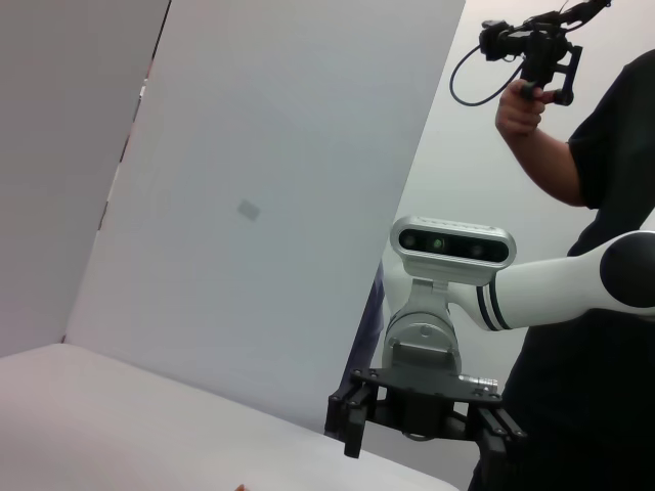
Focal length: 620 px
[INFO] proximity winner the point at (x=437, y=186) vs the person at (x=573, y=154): The person at (x=573, y=154)
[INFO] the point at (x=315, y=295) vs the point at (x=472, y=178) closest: The point at (x=315, y=295)
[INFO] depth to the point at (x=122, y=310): 916 mm
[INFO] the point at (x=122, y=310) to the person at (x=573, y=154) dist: 719 mm
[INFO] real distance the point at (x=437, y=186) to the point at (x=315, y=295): 1074 mm
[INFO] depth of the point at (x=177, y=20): 910 mm
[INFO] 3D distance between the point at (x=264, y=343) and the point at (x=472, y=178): 1153 mm
